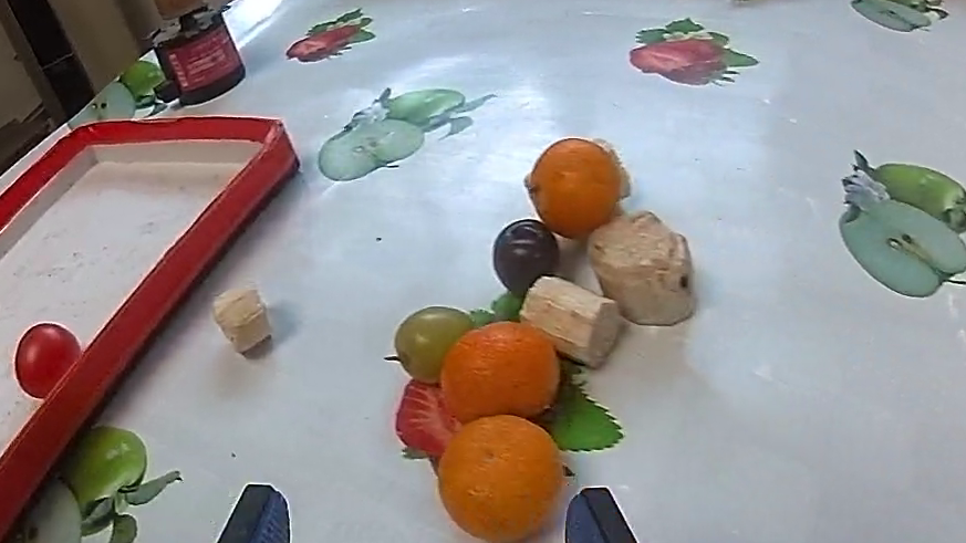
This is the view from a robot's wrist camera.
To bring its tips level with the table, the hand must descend seven centimetres.
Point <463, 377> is three centimetres above the table.
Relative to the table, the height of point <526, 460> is three centimetres.
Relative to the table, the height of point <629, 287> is two centimetres.
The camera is eighteen centimetres above the table.
